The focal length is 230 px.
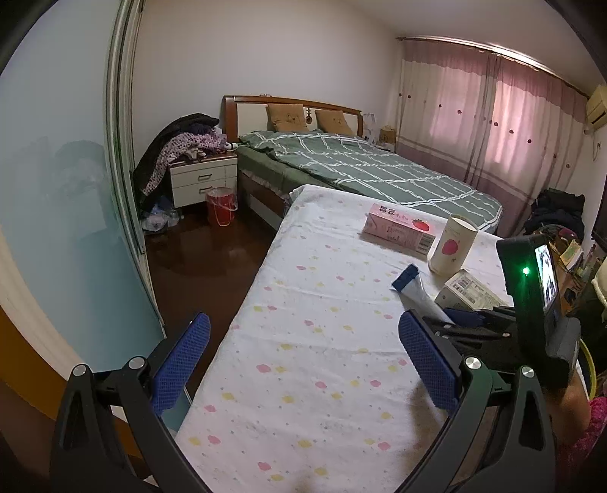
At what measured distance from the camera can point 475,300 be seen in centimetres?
22.7

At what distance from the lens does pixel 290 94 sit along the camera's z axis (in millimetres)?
2122

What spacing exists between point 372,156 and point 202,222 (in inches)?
66.51

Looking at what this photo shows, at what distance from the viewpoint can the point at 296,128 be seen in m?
2.116

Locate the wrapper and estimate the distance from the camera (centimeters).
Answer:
(415, 292), 25.6 centimeters

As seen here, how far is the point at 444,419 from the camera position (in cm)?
13.8

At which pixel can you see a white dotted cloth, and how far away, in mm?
(311,341), 209 mm

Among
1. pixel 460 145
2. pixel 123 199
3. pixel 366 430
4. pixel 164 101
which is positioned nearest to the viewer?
pixel 366 430

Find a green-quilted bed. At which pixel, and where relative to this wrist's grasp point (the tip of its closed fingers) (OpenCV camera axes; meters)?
(372, 171), offset (0.515, -0.605, 1.441)

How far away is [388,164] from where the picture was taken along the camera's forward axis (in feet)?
6.187

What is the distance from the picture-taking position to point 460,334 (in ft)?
0.498

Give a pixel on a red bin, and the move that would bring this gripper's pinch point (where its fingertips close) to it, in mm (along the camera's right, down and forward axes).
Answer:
(220,207), offset (-618, -362, 1566)

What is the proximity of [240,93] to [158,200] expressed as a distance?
4.123ft

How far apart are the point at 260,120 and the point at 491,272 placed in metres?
2.285

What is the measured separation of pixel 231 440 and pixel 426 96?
3750 millimetres

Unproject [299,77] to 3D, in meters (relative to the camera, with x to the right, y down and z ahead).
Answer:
(-0.023, -1.884, 2.051)

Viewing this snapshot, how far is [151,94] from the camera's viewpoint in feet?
4.432

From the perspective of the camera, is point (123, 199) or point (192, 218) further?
point (192, 218)

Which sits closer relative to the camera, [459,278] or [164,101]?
[459,278]

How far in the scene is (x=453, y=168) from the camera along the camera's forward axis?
2487 mm

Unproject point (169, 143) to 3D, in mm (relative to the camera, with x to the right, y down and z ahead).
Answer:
(-1022, -828, 1462)

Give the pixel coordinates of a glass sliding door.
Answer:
(57,190)
